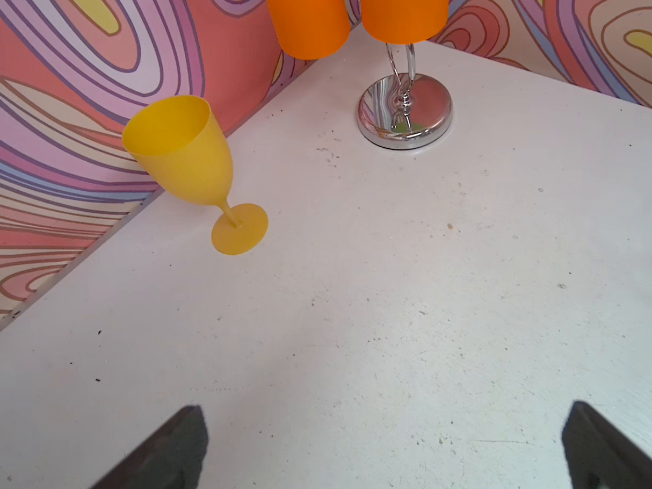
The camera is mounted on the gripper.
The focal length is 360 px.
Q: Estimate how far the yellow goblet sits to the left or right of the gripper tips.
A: Roughly 0.169 metres left.
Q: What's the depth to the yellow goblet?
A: The depth is 0.338 metres.
